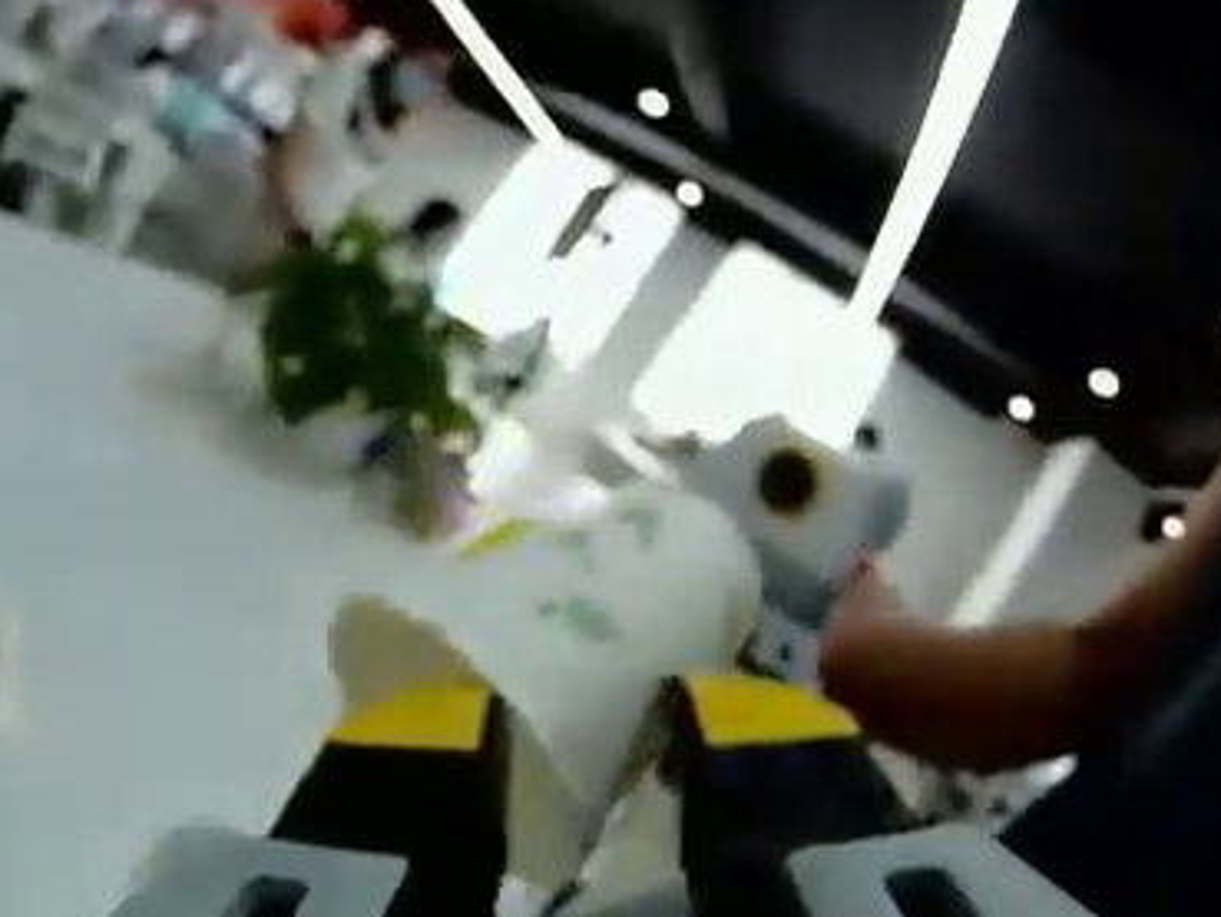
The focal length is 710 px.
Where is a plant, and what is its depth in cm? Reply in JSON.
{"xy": [362, 339], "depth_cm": 82.6}
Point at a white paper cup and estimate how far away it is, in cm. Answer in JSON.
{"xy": [577, 620], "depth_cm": 12.1}
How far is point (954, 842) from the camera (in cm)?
5.7
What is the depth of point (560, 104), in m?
5.49
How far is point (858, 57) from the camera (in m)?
2.84
